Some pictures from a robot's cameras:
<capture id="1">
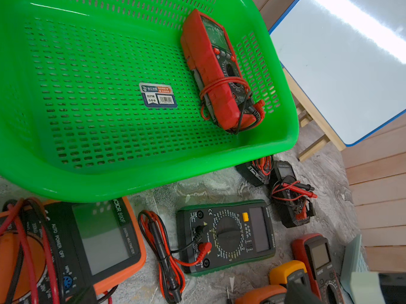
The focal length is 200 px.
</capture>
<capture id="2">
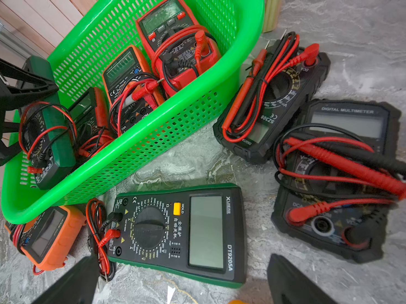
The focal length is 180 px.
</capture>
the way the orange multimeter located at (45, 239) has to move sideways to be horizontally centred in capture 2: right.
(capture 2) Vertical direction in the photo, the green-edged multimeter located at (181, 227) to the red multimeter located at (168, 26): up.
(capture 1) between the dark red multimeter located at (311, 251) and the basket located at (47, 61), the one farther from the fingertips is the dark red multimeter.
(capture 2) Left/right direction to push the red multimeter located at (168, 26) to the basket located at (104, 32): left.
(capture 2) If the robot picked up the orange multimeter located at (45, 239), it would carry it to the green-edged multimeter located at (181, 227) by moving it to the right in the frame.
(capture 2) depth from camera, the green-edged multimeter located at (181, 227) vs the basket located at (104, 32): closer
